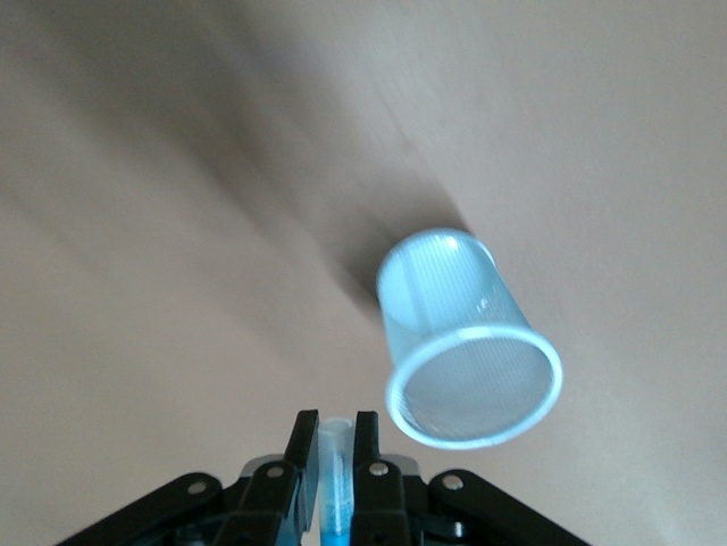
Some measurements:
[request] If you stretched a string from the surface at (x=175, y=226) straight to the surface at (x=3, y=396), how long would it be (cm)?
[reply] 20.2cm
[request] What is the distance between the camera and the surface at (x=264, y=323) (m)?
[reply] 0.304m
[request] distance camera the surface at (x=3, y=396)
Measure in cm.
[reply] 32.0cm
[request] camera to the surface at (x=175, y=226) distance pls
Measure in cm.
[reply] 26.0cm
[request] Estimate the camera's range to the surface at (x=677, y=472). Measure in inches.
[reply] 17.7in
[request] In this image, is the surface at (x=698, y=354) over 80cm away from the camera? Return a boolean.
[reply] false
